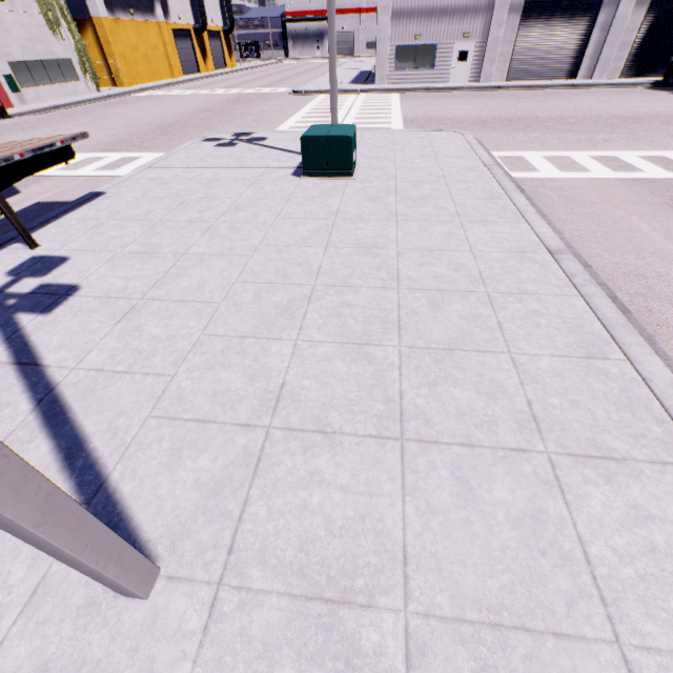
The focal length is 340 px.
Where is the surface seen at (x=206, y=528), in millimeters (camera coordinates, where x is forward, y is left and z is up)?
(2559, 987, -1459)

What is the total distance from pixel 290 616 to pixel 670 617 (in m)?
2.37

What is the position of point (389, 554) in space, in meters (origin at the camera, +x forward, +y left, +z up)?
(2.39, -0.38, -1.55)

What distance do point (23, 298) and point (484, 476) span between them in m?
6.61

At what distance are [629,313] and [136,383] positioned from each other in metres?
6.37

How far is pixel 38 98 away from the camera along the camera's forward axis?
80.5ft

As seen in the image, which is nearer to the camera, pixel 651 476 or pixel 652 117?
pixel 651 476

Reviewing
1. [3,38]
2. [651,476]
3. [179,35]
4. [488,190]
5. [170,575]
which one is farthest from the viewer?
[179,35]

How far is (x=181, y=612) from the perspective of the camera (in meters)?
2.18

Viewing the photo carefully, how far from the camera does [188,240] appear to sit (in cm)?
643

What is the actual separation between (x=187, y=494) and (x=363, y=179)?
27.5 feet

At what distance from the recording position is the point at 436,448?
9.84 ft

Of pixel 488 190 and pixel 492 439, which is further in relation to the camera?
pixel 488 190

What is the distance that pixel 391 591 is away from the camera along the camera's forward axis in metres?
2.23

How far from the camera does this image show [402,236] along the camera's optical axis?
624 centimetres

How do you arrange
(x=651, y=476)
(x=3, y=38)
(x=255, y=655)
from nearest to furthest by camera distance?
(x=255, y=655)
(x=651, y=476)
(x=3, y=38)

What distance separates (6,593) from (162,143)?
16.3 m

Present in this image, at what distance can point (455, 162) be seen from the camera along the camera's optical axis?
32.1 feet

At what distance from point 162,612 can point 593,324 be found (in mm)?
5163

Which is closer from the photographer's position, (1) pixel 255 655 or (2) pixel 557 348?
(1) pixel 255 655

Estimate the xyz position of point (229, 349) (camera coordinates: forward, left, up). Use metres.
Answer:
(4.05, 1.29, -0.16)

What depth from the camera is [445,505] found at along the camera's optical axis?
8.64ft

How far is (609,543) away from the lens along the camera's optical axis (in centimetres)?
240
